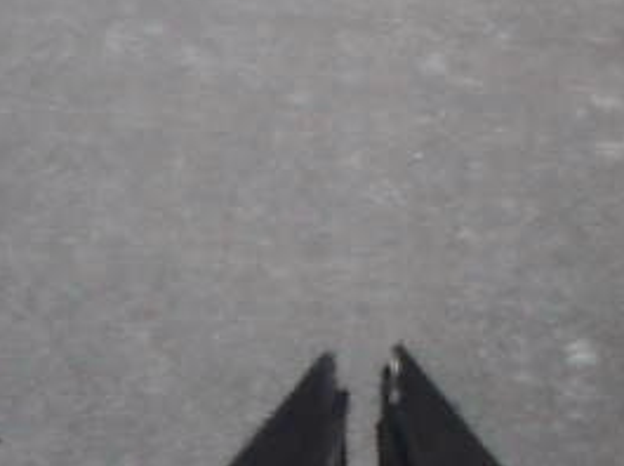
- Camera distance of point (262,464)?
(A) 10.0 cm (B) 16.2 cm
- A
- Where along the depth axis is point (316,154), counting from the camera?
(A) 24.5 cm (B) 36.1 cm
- B
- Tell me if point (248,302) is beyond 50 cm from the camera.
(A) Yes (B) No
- B
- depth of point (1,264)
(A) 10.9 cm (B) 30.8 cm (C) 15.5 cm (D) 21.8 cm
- B
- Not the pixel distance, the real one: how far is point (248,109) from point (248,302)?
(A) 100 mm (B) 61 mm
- A
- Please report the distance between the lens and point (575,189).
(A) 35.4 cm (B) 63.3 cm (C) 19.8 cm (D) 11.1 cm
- A
